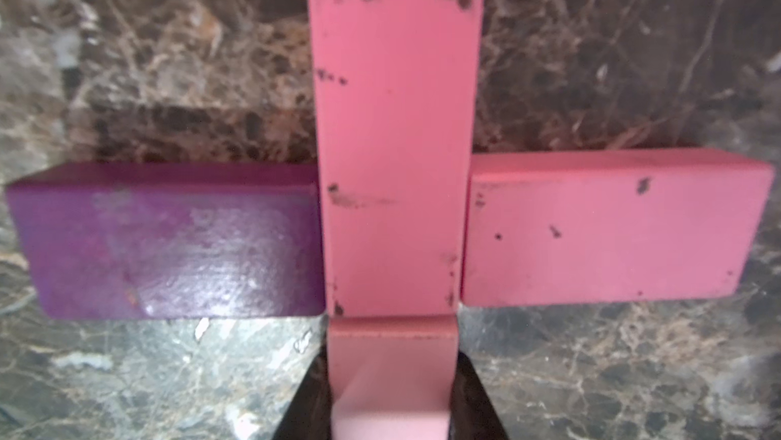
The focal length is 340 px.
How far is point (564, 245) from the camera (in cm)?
7.2
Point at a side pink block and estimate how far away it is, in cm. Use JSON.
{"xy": [610, 229], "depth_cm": 7.1}
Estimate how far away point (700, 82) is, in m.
0.077
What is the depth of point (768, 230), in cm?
8.9
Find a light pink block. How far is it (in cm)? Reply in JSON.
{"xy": [390, 409], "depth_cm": 8.2}
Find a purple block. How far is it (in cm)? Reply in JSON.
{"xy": [167, 240], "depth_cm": 6.9}
